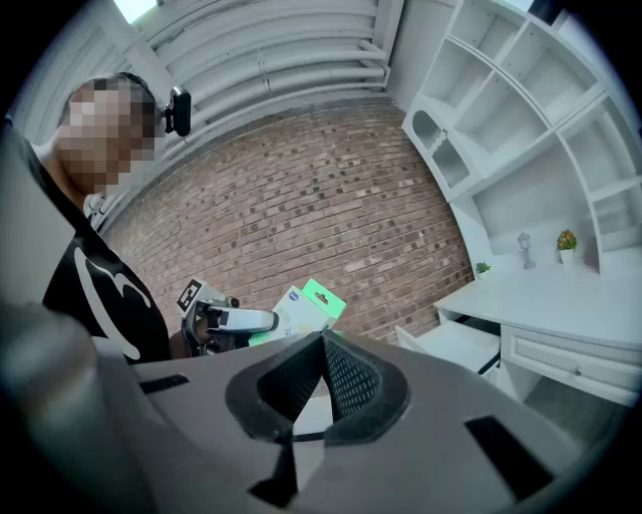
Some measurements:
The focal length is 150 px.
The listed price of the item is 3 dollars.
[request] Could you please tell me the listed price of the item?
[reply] The listed price of the item is 3 dollars.
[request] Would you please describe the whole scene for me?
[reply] A person in a black and white top, with their face pixelated, holds a gripper-like device near a white and green package in a room with a brick-patterned floor. On the right is a white desk with shelves, small potted plants and a drawer pulled open. The camera's own dark gripper fingers are visible at the bottom of the wide-angle view.
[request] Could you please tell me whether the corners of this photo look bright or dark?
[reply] The corners of the photo look dark.
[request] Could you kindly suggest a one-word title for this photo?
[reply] Workspace
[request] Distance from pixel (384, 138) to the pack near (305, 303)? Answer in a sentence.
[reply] I'd say 133.7 centimeters.
